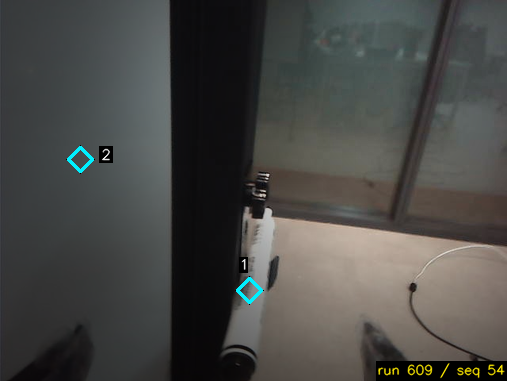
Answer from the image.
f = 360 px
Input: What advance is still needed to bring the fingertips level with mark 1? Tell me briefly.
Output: Depth-wise, along the approach, mark 1 lies in front of the fingers by 6.4 cm.
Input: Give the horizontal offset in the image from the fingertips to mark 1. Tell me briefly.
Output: Compared with the fingertips, mark 1 sits off to the side by 0.4 cm right.
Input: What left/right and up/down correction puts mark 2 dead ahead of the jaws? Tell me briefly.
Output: To point right at mark 2, I need to shift 8.1 cm left and 0.1 cm up.
